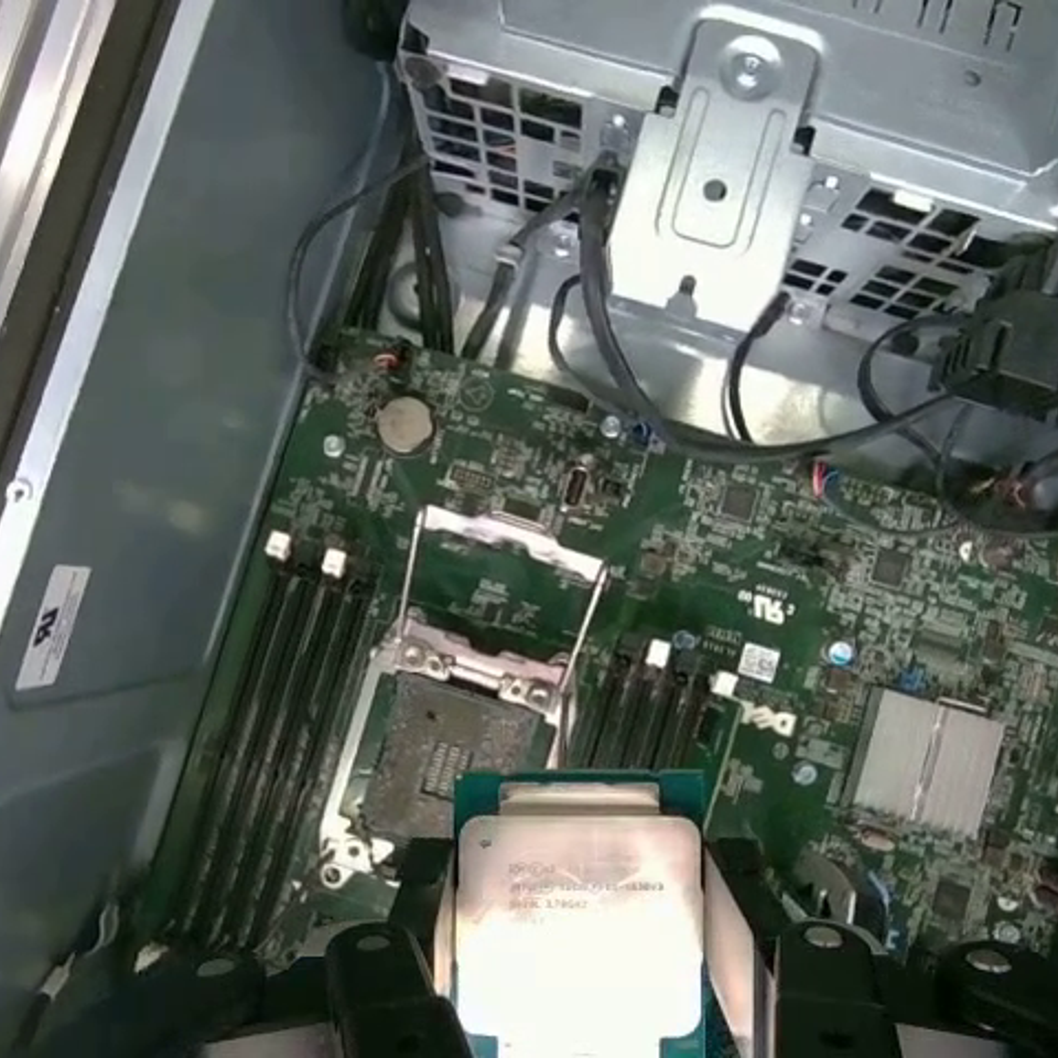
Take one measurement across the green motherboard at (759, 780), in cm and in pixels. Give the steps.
True size: about 30.3 cm
Endpoints: (229, 624), (1054, 867)
Size in the image = sqrt((1054 - 229)^2 + (867 - 624)^2) = 860 px
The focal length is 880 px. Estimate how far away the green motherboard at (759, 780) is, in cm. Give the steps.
Depth = focal length * true size / size in the image = 880 * 30.3 / 860 = 31.0 cm
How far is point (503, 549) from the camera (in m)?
0.314
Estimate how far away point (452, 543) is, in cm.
31.4
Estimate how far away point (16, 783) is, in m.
0.209
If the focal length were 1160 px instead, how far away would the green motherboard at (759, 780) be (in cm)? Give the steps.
Depth = focal length * true size / size in the image = 1160 * 30.3 / 860 = 40.9 cm
